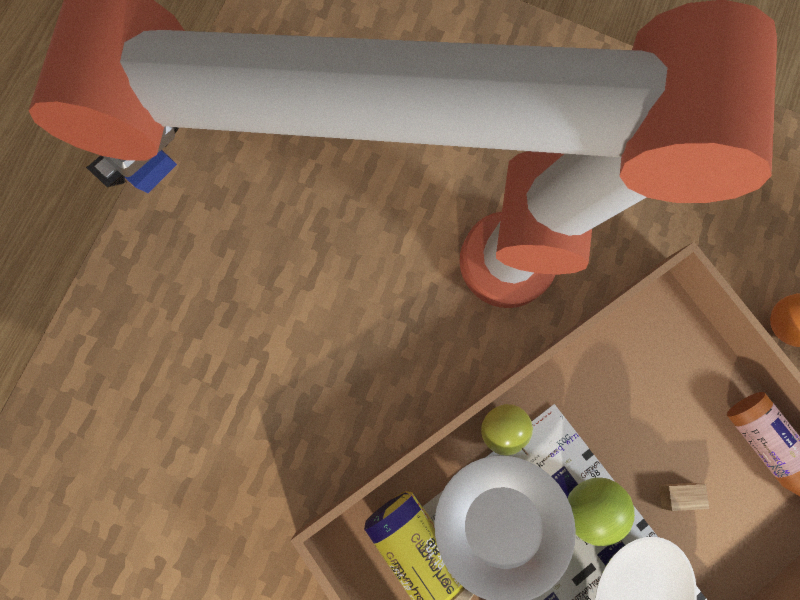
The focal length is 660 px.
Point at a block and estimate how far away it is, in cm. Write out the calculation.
Position in the image: (683, 496)
Endpoints: (660, 498), (706, 495)
Size in the image = √((706 − 660)² + (498 − 495)²) = 46 px
Physical size ≈ 5.3 cm
Depth = focal length × physical size ÷ size in the image = 660 × 5.3 ÷ 46 = 76.0 cm
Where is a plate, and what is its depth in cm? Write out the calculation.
Position in the image: (505, 529)
Endpoints: (435, 528), (574, 528)
Size in the image = 574 − 435 = 139 px
Physical size ≈ 15.4 cm
Depth = focal length × physical size ÷ size in the image = 660 × 15.4 ÷ 139 = 73.1 cm
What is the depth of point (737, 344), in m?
0.86
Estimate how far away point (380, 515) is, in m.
0.74
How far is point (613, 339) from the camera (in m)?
0.87
